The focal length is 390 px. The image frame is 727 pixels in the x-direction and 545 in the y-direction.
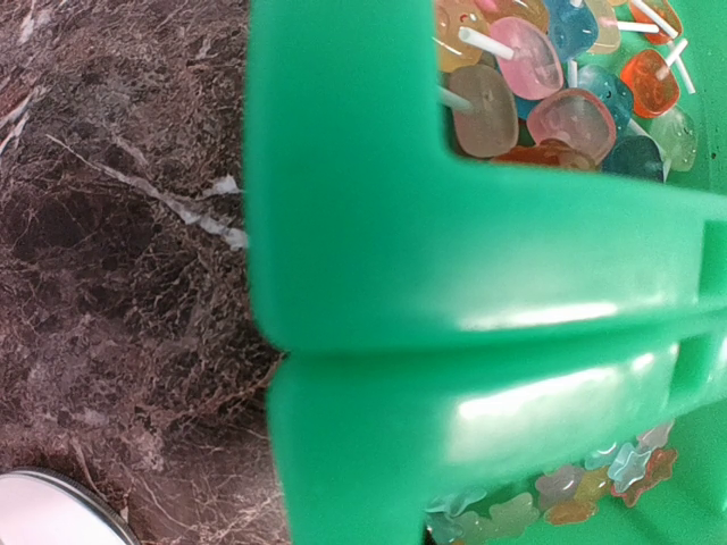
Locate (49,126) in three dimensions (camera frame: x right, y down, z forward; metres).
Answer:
(-0.117, -0.057, 0.111)

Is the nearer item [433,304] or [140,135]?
[433,304]

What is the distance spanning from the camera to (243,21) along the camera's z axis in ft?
0.410

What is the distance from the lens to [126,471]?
119 millimetres

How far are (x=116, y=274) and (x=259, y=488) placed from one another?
9.4 centimetres

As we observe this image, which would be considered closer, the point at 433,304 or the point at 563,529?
the point at 433,304

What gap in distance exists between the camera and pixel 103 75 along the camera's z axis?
115 mm

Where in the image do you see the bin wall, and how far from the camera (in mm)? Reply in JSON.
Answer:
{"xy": [454, 261], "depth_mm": 37}

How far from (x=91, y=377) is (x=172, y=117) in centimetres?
9.8

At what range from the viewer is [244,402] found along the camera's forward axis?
0.420ft

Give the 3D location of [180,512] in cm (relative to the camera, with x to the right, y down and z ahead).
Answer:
(-6.8, 9.4, 12.3)

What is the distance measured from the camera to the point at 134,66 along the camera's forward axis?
11.7cm

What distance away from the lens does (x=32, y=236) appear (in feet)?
0.363

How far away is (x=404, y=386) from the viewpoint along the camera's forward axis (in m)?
0.038

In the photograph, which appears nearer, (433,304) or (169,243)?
(433,304)

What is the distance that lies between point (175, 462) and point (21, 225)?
10.8 cm

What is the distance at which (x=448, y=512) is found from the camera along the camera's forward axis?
109mm

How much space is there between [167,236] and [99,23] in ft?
0.324
